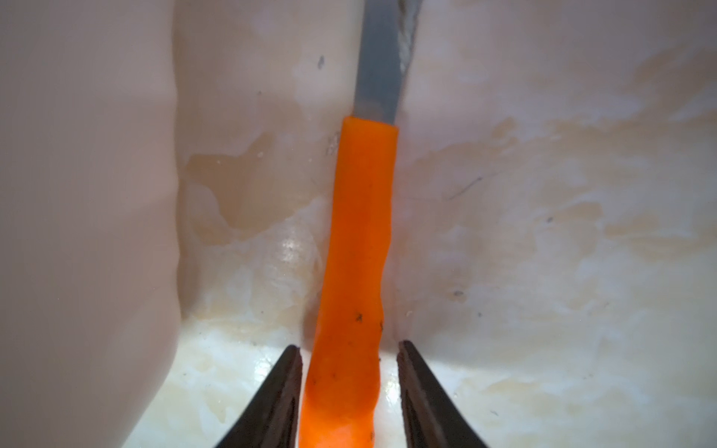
1. What's the straight-line gap from fingertip to the orange-handled sickle?
0.012 m
